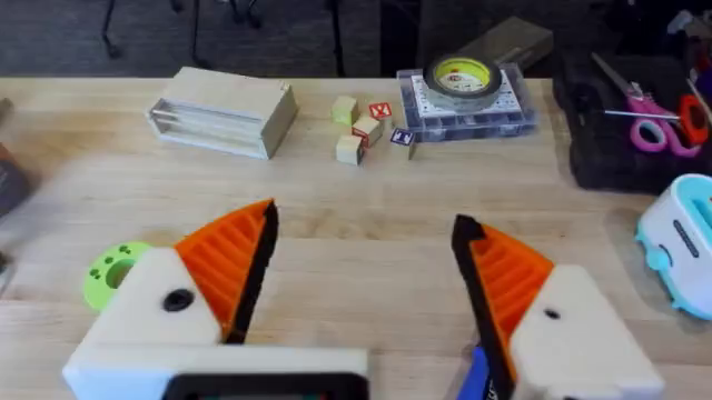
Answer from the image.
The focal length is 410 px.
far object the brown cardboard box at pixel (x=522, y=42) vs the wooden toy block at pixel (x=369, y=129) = The brown cardboard box
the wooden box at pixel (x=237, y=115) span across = 12.0cm
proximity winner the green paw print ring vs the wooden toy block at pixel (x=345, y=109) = The green paw print ring
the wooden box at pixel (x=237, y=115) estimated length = 19.3cm
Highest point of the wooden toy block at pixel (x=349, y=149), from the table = 3.2cm
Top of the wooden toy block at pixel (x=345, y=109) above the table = 3.1cm
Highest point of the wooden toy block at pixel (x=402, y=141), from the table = 3.1cm
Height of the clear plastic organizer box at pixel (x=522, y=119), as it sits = 3.5cm
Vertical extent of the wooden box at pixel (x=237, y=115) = 5.3cm
